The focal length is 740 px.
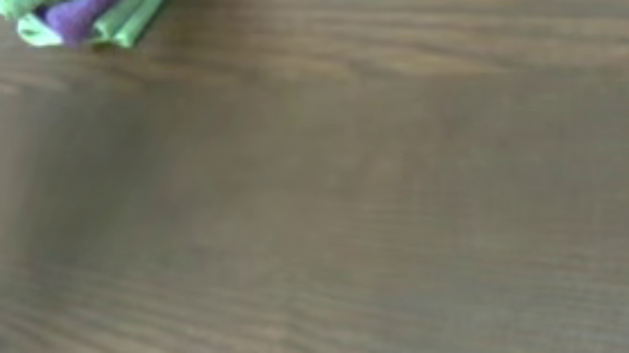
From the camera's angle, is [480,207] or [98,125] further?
[98,125]

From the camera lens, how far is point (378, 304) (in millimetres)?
338

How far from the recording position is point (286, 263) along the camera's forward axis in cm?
38.1

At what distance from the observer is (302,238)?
0.384 metres

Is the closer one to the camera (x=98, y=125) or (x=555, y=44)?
(x=555, y=44)

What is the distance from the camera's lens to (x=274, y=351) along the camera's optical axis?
1.172 feet

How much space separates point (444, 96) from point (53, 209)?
273 millimetres

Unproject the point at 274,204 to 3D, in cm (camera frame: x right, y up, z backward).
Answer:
(-1.9, -1.6, -40.6)

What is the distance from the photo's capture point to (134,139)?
1.651ft

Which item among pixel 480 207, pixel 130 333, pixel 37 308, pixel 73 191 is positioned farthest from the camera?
pixel 73 191

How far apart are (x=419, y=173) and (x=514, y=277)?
0.080 meters

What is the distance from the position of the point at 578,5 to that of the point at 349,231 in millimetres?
163

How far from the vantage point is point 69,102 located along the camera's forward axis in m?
0.567

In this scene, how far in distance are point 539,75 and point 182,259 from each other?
21.7 cm

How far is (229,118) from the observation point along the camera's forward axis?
462 mm

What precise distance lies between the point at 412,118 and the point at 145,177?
0.180 meters

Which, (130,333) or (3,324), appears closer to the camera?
(130,333)

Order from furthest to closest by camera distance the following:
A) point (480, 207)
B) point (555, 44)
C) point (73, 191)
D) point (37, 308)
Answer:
point (73, 191), point (37, 308), point (555, 44), point (480, 207)

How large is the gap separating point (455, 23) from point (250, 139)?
0.446 feet

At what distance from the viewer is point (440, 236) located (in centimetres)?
33.7

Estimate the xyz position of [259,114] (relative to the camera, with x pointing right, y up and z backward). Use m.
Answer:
(-0.030, 0.036, -0.450)

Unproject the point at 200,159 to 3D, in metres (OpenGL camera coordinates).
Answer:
(-0.064, 0.009, -0.458)

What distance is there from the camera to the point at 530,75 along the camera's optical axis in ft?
1.165
